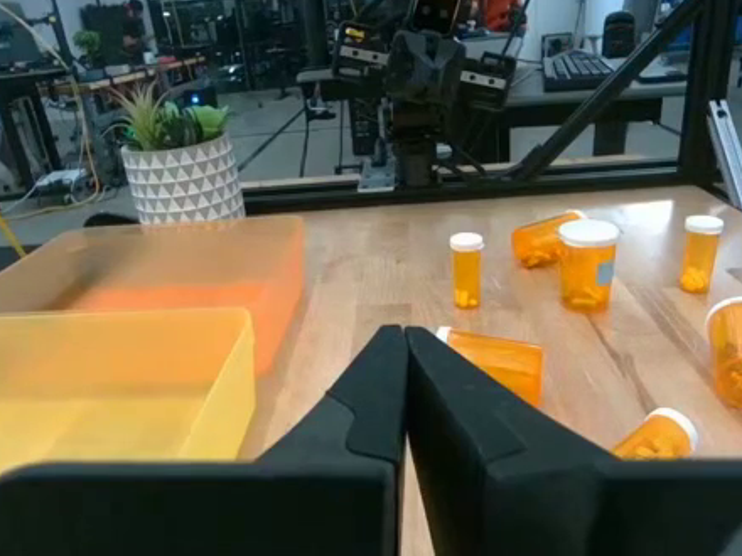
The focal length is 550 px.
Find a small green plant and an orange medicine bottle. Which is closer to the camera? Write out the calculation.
Small green plant: at (162, 127), depth ≈ 61.9 cm
Orange medicine bottle: at (702, 226), depth ≈ 43.0 cm
Comparison: 43.0 < 61.9
Answer: orange medicine bottle
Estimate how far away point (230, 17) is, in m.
5.163
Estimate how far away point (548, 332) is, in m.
0.421
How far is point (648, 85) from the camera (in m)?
1.008
